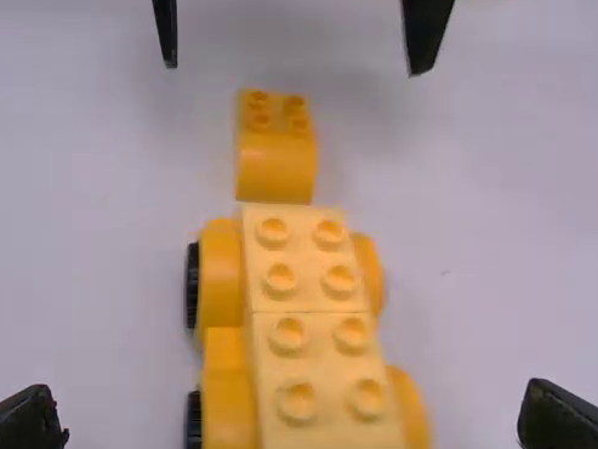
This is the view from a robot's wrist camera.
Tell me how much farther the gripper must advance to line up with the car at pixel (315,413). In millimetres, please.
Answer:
5
